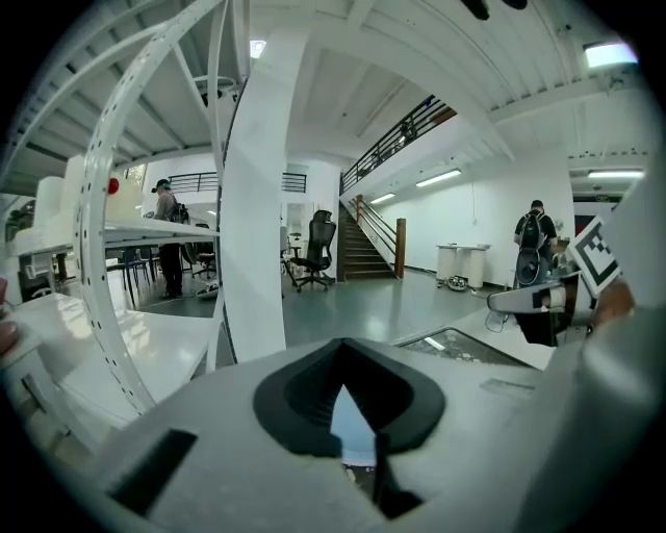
Q: How far is the point at (245, 197) from me, looking through this camera? Tell me briefly.
A: Close to 49 cm.
Q: Which has the larger depth value, the point at (308, 165) or the point at (452, 235)? Answer in a sentence.
A: It would be the point at (308, 165).
Q: For this image, determine the depth of the point at (466, 279). Answer in a sentence.
A: The camera is 277 cm from the point at (466, 279).
